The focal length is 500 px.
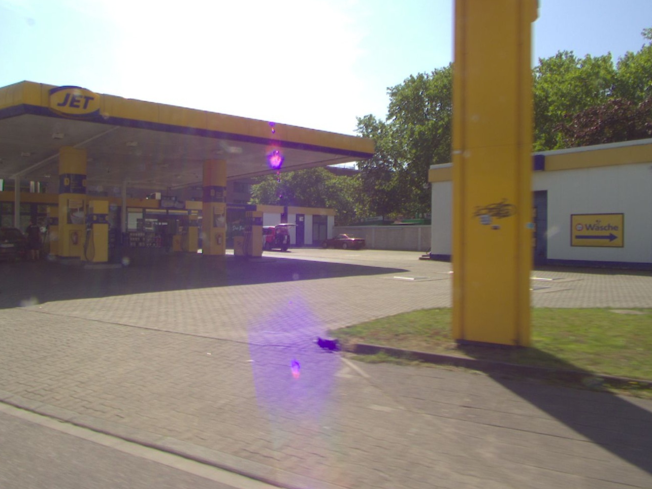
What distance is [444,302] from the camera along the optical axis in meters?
10.9

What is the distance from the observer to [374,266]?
20.5 m

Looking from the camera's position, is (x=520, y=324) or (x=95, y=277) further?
(x=95, y=277)

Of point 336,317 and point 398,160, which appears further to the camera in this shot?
point 398,160

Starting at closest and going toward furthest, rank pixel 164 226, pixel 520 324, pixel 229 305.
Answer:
1. pixel 520 324
2. pixel 229 305
3. pixel 164 226

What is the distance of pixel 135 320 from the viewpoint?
336 inches

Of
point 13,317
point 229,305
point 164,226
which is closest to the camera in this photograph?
point 13,317

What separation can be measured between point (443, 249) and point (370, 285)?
37.4ft

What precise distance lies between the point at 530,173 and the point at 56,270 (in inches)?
612

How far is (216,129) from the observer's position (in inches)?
689

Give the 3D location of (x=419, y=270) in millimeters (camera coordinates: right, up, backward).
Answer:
(3483, -949, -19251)

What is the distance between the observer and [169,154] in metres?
22.1

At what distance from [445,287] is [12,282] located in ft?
39.5

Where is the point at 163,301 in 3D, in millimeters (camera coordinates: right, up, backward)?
(-3540, -1201, -10603)

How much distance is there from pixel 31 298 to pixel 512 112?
33.5 ft

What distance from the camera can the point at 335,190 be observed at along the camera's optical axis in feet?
161

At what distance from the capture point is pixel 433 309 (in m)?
8.89

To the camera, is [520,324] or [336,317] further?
[336,317]

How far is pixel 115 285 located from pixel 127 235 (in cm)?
2233

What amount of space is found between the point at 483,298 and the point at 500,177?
137 centimetres

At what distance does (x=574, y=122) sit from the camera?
115 feet

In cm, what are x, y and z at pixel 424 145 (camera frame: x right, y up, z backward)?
(952, 930, -4973)

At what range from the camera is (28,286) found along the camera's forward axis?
12725mm
